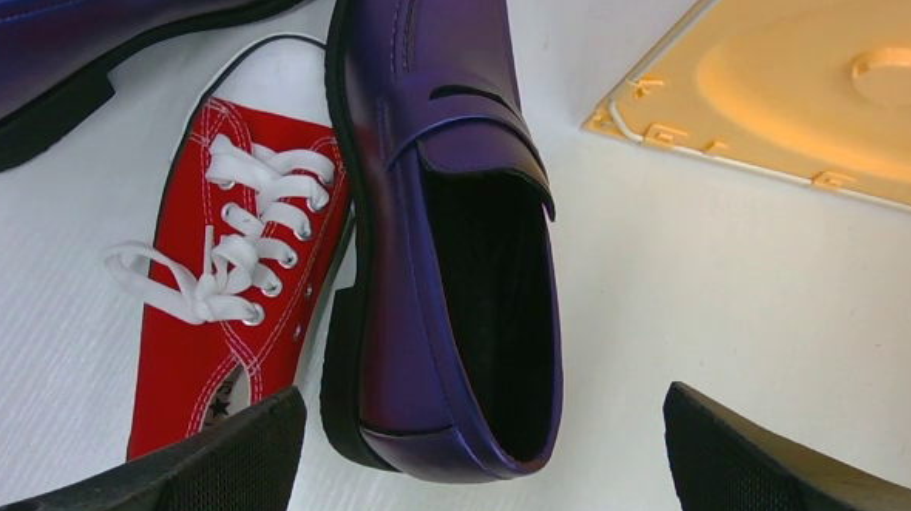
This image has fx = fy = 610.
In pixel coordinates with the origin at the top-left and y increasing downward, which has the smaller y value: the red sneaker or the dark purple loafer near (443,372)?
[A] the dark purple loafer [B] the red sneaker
[B]
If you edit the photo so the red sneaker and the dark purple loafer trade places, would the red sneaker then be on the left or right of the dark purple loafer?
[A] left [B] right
[B]
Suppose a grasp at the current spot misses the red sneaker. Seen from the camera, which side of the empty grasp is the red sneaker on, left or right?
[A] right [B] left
[B]
